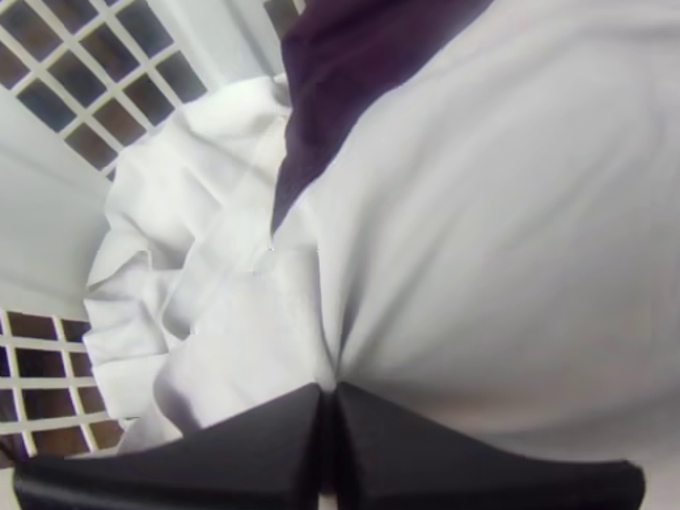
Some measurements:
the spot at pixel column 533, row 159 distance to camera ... 5.0 inches
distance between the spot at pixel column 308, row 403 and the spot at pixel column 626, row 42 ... 6.7 inches
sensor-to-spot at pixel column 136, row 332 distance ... 8.5 inches
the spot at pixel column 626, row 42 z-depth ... 5.3 inches
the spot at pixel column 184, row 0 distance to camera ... 7.1 inches
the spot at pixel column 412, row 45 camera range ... 6.9 inches
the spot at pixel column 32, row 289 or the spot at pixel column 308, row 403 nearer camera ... The spot at pixel column 308, row 403
